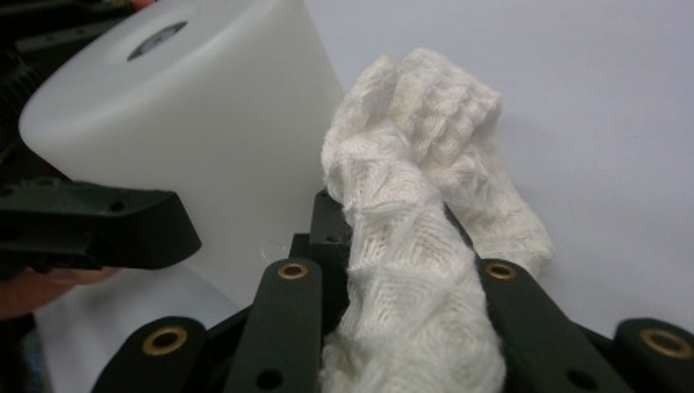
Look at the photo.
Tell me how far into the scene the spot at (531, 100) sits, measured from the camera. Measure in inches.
Estimated at 7.8 in.

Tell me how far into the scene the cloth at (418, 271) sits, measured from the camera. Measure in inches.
Estimated at 2.7 in.

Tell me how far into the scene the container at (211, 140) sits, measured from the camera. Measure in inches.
Estimated at 3.7 in.

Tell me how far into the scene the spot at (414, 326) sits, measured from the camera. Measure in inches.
Estimated at 2.4 in.

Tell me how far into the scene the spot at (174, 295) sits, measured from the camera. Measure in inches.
Estimated at 8.2 in.

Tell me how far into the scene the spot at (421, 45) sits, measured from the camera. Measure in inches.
Estimated at 10.9 in.

